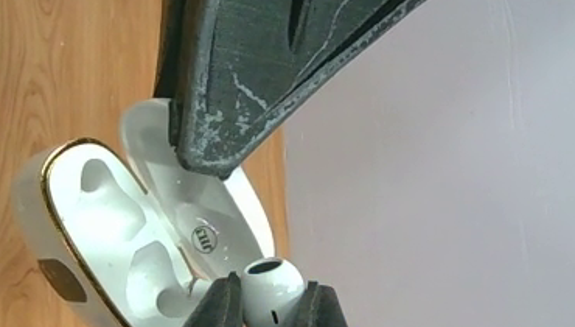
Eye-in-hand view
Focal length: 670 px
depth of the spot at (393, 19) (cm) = 15.7
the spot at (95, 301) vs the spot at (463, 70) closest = spot at (95, 301)
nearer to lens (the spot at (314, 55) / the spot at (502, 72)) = spot at (314, 55)
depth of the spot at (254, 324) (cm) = 11.4
